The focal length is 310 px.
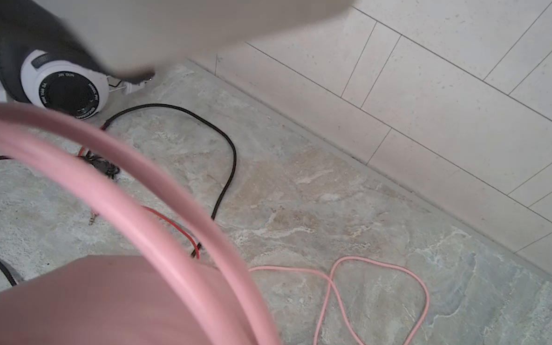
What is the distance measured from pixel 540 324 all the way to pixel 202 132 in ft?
2.001

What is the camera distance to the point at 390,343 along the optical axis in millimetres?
391

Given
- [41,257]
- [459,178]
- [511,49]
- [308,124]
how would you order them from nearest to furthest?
[41,257]
[511,49]
[459,178]
[308,124]

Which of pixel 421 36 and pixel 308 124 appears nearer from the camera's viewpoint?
pixel 421 36

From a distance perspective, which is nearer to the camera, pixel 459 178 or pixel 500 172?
pixel 500 172

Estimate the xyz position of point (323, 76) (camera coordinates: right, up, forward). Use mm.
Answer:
(78, 144, 541)

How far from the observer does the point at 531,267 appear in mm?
539

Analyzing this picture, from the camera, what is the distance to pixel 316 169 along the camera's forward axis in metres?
0.536

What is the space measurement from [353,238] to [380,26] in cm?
28.3

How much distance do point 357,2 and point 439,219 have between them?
35.0 centimetres

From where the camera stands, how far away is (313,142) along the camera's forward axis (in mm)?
571

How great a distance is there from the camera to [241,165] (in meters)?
0.504

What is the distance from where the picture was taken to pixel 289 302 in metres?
0.393

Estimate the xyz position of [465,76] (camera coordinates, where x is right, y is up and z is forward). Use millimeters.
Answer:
(257, 119, 441)

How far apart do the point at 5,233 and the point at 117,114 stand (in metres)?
0.209

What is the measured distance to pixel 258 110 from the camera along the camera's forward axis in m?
0.583

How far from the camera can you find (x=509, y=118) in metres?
0.444

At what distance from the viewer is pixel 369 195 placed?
531 mm

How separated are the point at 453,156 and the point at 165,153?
0.457 m

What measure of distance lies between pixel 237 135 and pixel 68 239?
0.912ft

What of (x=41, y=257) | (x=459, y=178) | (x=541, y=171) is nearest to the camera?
(x=41, y=257)

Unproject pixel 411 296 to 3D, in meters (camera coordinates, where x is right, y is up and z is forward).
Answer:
(0.198, -0.171, 0.439)

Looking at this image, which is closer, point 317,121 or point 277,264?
point 277,264
